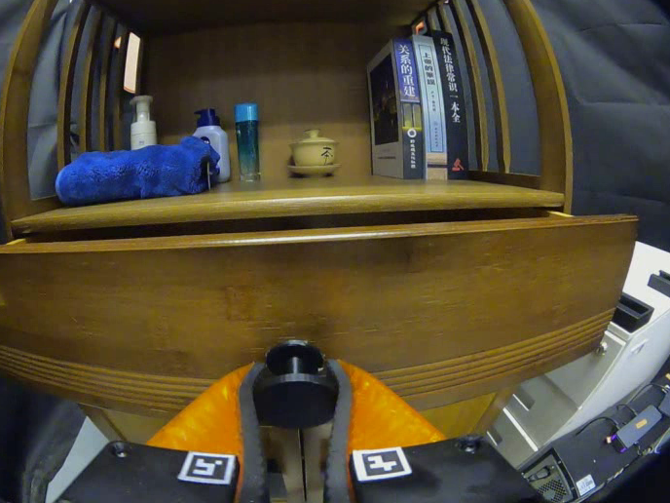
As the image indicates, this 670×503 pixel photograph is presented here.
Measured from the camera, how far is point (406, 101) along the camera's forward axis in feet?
1.304

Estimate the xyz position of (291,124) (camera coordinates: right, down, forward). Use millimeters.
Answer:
(-75, -271, 545)

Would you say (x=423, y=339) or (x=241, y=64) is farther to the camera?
(x=241, y=64)

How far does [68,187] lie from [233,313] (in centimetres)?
27.4

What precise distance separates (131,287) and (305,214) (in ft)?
0.451

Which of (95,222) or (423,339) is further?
(95,222)

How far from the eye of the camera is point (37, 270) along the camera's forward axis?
0.121 metres

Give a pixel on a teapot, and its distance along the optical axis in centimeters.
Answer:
(314,150), 48.4 centimeters

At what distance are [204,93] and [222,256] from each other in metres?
0.531

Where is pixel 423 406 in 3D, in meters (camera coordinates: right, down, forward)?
(0.058, 0.110, 0.171)

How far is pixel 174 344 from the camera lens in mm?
145

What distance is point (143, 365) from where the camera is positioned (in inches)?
5.76

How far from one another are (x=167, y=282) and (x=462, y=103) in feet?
1.530

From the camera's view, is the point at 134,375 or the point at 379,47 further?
the point at 379,47

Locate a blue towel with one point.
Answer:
(137, 171)

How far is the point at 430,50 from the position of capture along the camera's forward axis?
0.370 meters

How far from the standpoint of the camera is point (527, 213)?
276 mm

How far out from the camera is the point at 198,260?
134mm

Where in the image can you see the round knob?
(295, 384)

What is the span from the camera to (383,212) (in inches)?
9.69
